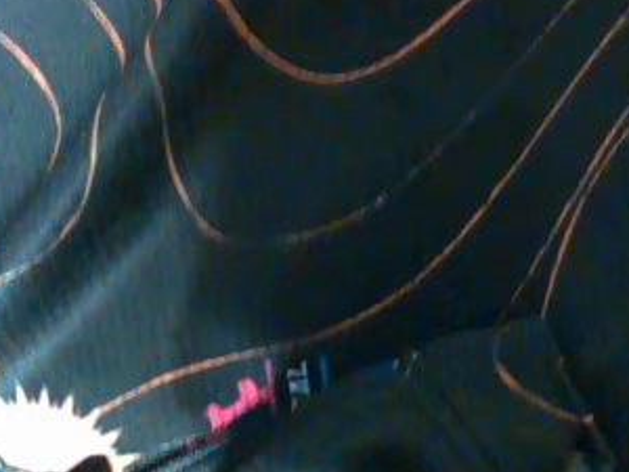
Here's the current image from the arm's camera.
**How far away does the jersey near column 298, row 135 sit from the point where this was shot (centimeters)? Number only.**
10.2

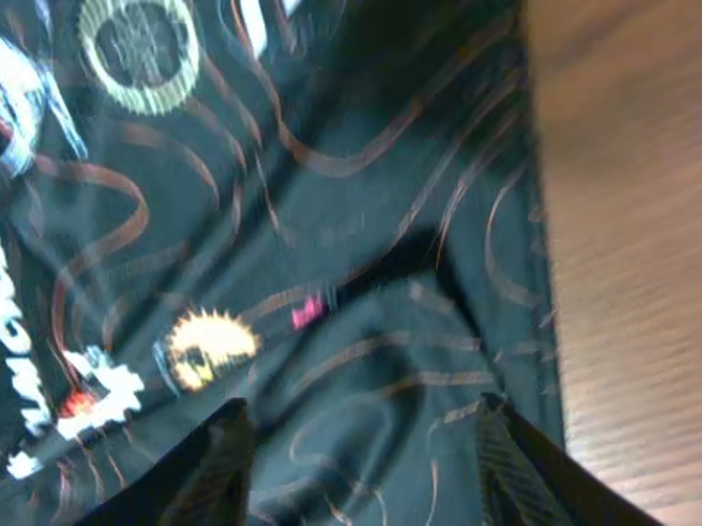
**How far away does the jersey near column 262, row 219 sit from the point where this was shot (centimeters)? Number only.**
16.9

